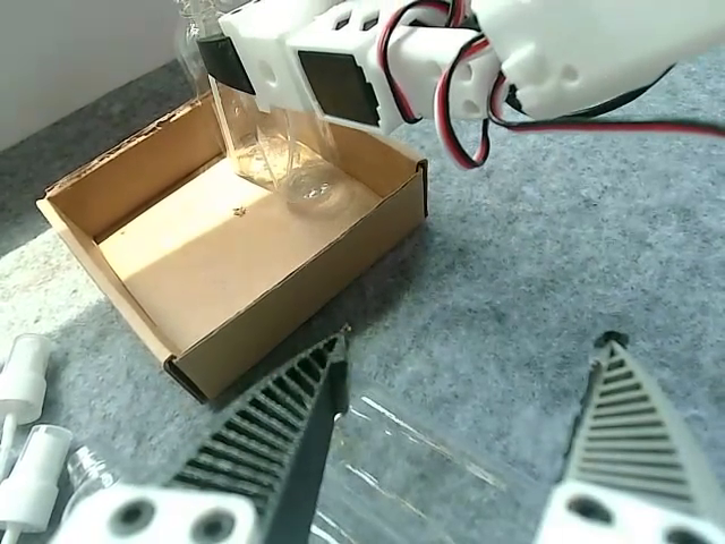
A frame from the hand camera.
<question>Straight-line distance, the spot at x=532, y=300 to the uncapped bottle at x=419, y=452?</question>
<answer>8.9 cm</answer>
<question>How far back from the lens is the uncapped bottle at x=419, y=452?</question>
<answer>20.9 cm</answer>
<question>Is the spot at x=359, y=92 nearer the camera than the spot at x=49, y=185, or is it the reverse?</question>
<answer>the spot at x=359, y=92</answer>
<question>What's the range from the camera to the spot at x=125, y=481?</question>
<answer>22.2 cm</answer>
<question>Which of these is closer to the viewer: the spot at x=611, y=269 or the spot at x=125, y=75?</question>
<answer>the spot at x=611, y=269</answer>
